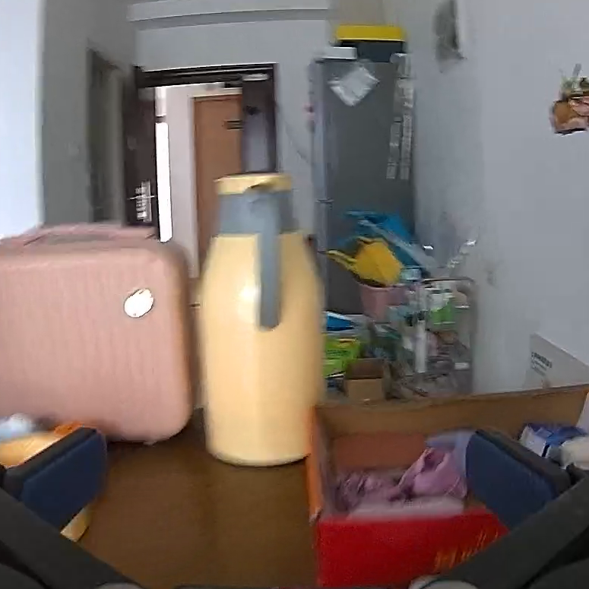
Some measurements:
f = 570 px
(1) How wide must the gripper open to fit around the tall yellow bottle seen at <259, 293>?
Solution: Roughly 13.1 centimetres
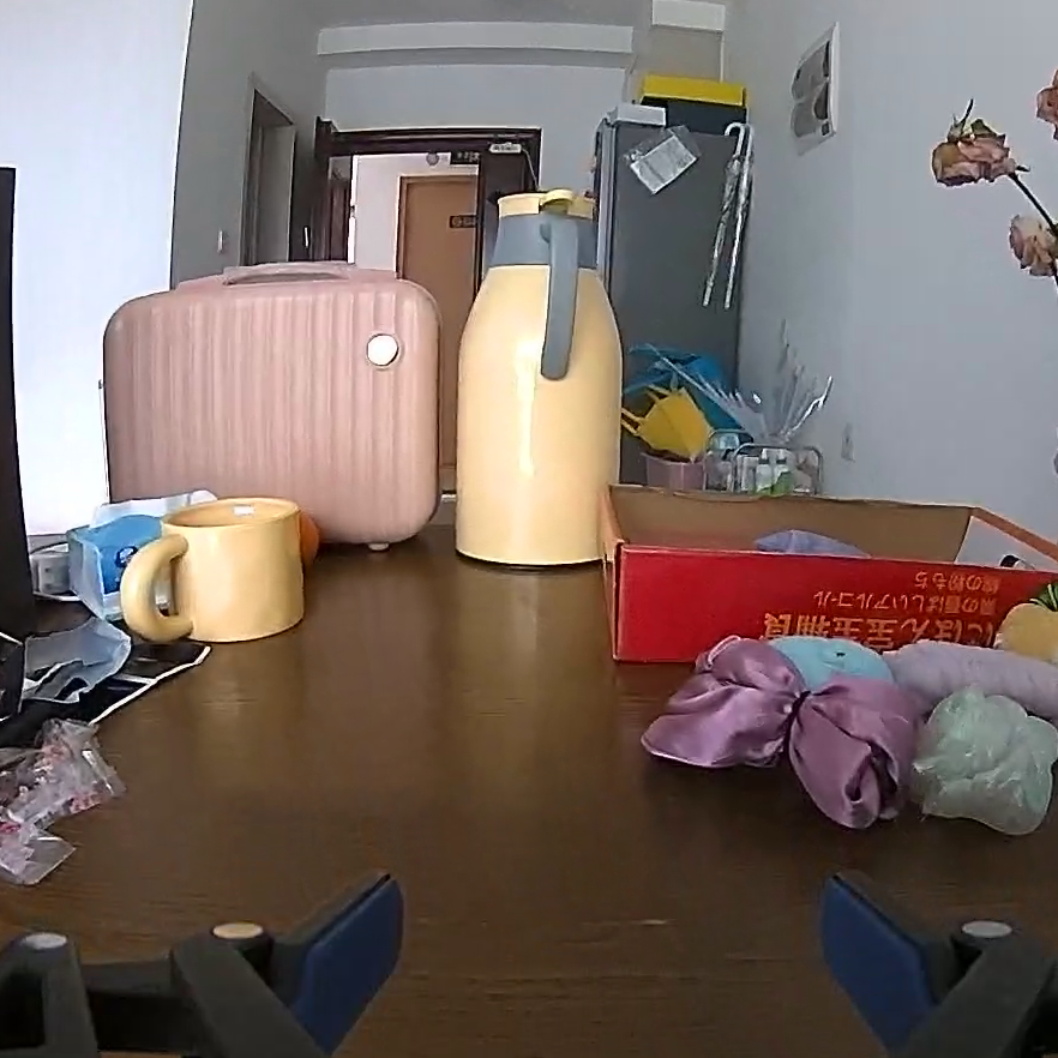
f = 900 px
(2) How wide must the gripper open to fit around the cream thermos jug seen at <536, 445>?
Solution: Roughly 13.1 centimetres
